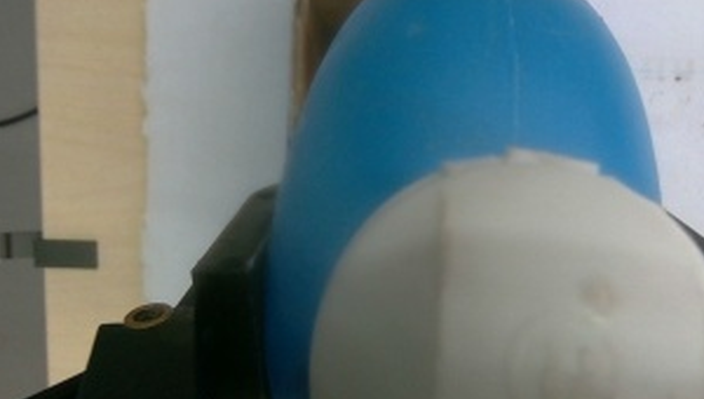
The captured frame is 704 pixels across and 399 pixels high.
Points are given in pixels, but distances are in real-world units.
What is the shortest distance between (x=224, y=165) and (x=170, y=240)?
0.07 metres

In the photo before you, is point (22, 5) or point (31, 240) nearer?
point (31, 240)

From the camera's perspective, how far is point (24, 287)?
1076 millimetres

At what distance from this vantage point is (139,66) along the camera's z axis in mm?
370

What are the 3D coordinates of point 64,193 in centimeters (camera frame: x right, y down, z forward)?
(-20.8, -0.4, 38.7)

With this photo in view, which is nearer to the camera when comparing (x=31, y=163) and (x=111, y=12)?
(x=111, y=12)

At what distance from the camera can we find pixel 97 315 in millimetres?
396

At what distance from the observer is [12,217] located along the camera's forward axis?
41.79 inches

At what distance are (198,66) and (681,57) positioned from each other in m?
0.34

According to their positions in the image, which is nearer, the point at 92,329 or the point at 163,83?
the point at 163,83

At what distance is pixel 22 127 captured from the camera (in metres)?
1.04

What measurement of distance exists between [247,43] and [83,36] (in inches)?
4.58

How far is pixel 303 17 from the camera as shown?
0.621 feet

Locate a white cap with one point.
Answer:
[524,325]

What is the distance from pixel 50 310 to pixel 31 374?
0.86m

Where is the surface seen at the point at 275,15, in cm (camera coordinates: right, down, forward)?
(-5.1, -12.6, 35.5)

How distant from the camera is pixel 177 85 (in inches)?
14.31

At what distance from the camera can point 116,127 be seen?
37.7cm
